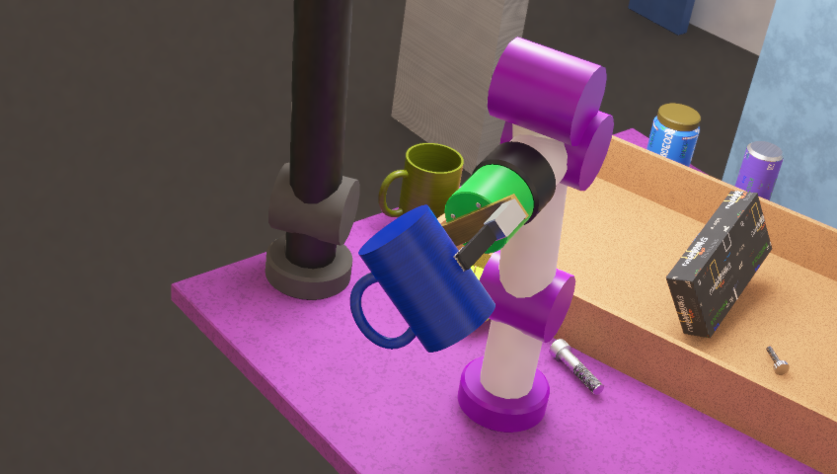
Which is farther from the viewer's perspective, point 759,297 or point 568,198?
point 568,198

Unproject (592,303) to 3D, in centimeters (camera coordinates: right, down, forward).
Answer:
(21.2, 8.1, 156.6)

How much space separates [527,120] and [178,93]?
2.889 meters

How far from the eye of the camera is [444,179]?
1713mm

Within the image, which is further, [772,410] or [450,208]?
[772,410]

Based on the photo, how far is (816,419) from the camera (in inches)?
57.15

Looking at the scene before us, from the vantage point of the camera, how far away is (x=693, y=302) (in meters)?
1.610

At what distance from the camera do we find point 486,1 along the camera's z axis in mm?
3499

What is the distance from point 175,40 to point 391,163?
960 mm

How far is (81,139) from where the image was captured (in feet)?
11.982

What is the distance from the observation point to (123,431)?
2.719 metres

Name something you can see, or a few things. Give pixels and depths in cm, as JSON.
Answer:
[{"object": "bolt", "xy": [574, 365], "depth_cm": 155.4}, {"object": "box", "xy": [720, 264], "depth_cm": 163.5}]

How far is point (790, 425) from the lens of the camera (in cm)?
147.5

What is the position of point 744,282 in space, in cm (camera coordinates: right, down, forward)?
(42.8, 6.0, 168.9)

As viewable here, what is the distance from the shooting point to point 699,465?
57.55 inches

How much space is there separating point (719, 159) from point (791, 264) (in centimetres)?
225.3

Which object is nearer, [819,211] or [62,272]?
[819,211]

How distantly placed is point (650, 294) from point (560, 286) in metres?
0.385
